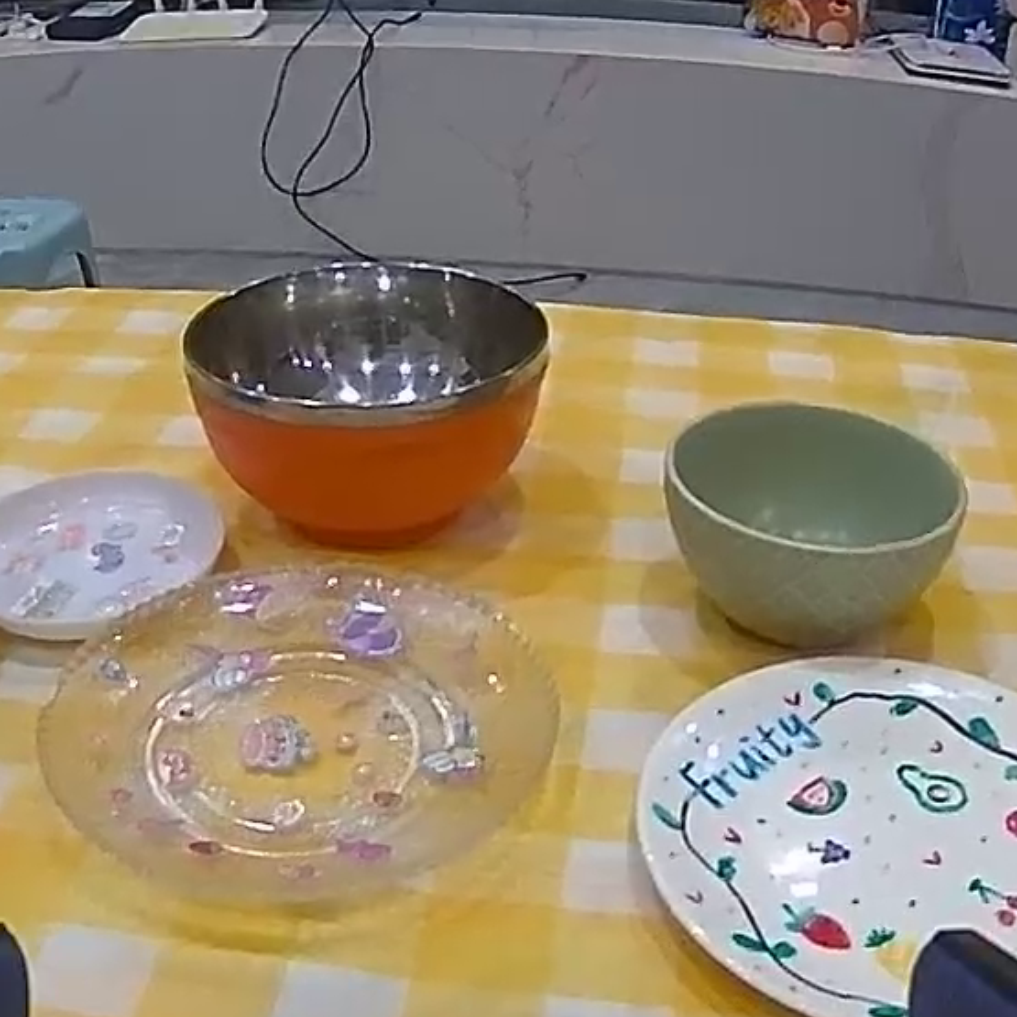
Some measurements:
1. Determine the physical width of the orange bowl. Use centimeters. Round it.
11 cm
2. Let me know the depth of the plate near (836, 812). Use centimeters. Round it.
38 cm
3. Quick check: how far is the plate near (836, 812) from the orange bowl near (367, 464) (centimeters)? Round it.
19 cm
